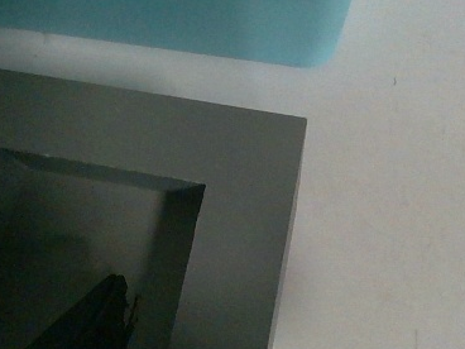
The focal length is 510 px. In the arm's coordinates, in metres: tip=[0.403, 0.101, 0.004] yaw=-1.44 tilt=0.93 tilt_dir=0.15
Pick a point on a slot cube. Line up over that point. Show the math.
Slot cube: pixel (230, 185)
Spot straight below the gripper: (294, 329)
Gap right in the image ≈ -0.017 m
Gap up in the image ≈ 0.022 m
Image right, in the arm's axes = (cos(yaw), sin(yaw)) = (cos(-1.44), sin(-1.44)) = (0.130, -0.991)
Image up, in the arm's axes = (-sin(yaw), cos(yaw)) = (0.991, 0.130)
Move = gap right · image right + gap up · image up = -0.017 · (0.130, -0.991) + 0.022 · (0.991, 0.130) = (0.020, 0.020) m
Goal = tip + move = (0.403, 0.101) + (0.020, 0.020) = (0.423, 0.121) m
Length of the move = √(0.020² + 0.020²) = 0.028 m
Lined up before the move (within 0.02 m)? 0.028 ≥ 0.02, so no
